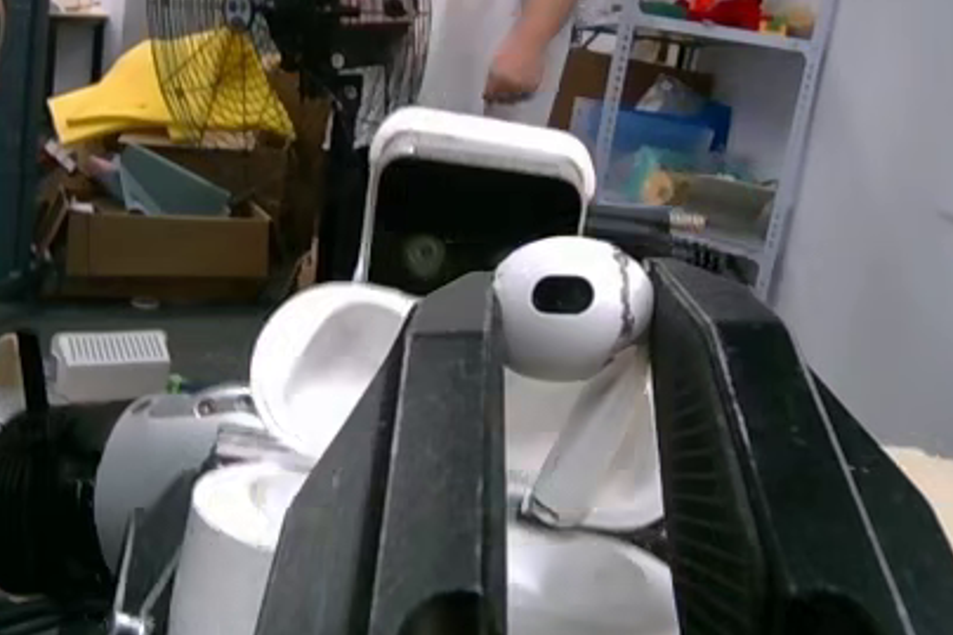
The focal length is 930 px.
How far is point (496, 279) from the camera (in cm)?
10.2
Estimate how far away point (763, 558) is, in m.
0.06
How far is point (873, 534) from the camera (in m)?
0.06
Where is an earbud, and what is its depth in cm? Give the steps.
Pixel: (569, 308)
Opposite edges: (573, 237), (573, 378)
Size in pixels = 378 - 237 = 141 px
True size: about 1.6 cm
Depth = focal length * true size / size in pixels = 930 * 1.6 / 141 = 10.6 cm
